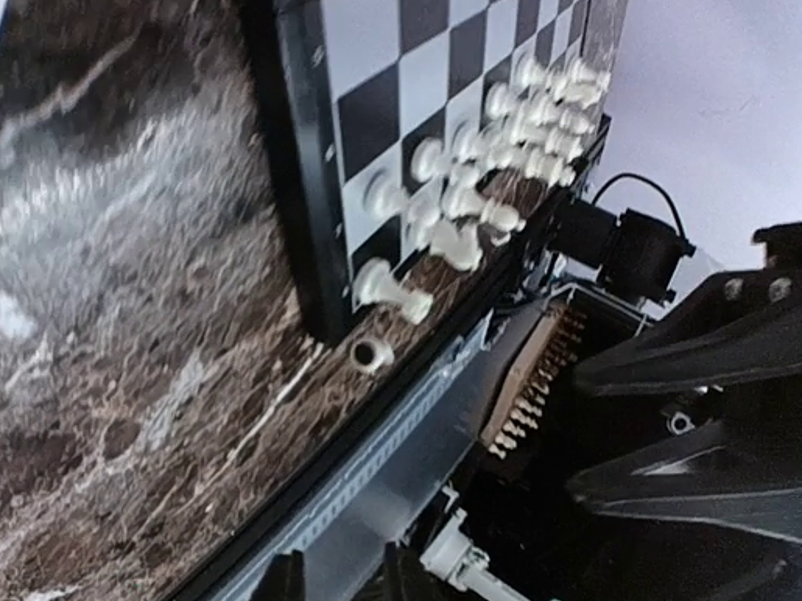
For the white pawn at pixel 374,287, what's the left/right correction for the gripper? Just about 1.3 cm right.
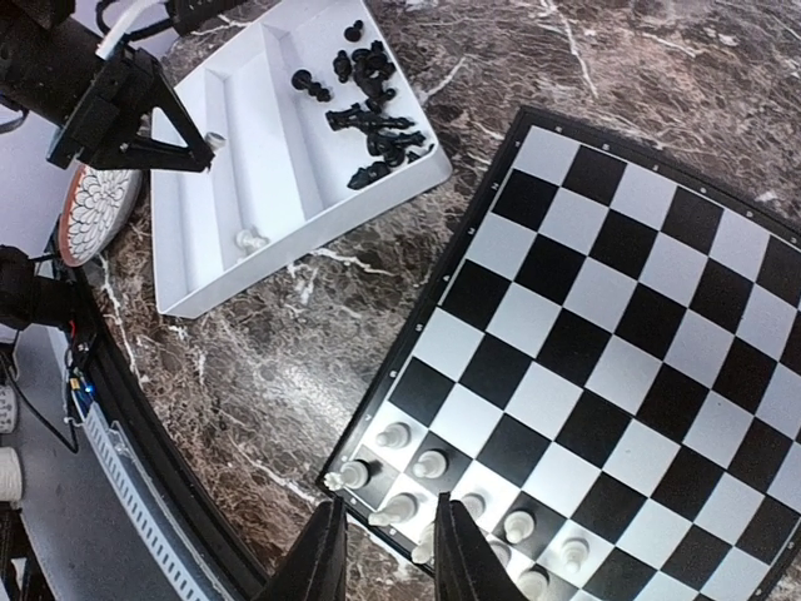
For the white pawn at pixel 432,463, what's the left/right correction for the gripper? Just about 2.3 cm right.
